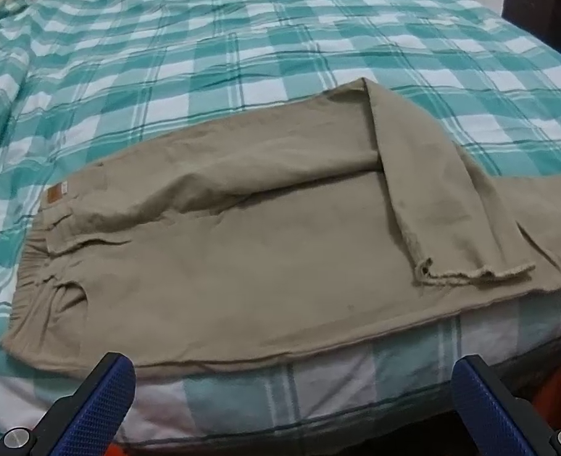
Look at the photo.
Tell which is farther away: the pants @ column 246, row 234 or the bed @ column 234, row 24. -> the bed
Estimate the real-world distance between the bed @ column 234, row 24 and the pants @ column 246, row 234. (in cm) Round it. -> roughly 74 centimeters
From where this photo was taken, how far away is the waistband @ column 39, row 271, in cm? Round it. -> roughly 38 centimeters
Depth of the spot at pixel column 79, row 251 minus depth of the spot at pixel column 449, row 356, in cm? Round it. -> roughly 8 centimeters
Which sits further from the lens, the spot at pixel column 469, row 339 or the spot at pixel column 62, row 253? -> the spot at pixel column 62, row 253
Figure out whether the spot at pixel column 89, row 58 or the spot at pixel column 44, row 93 is nearer the camera. -> the spot at pixel column 44, row 93
Checking: how far is the spot at pixel column 205, row 27 from my camera right now, in cm? Round it. -> roughly 94 centimeters
